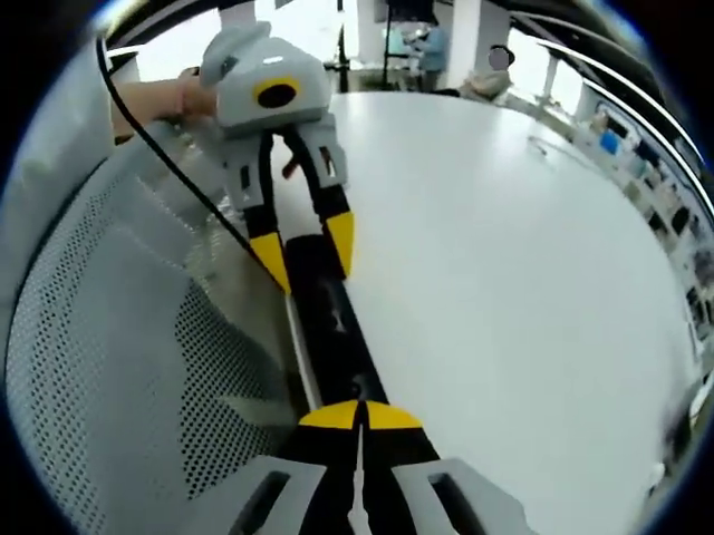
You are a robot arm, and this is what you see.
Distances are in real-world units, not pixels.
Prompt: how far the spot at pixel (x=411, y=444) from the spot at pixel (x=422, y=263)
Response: approx. 15.2 centimeters

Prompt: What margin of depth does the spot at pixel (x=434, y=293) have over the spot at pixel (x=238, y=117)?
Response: approx. 7.4 centimeters

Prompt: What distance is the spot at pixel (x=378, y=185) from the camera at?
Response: approx. 25.4 centimeters

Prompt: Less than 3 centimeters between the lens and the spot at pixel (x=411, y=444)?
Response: nope

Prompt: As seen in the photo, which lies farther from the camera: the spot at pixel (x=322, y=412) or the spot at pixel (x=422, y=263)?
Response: the spot at pixel (x=422, y=263)

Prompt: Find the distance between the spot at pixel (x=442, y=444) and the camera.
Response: approx. 11.9 centimeters

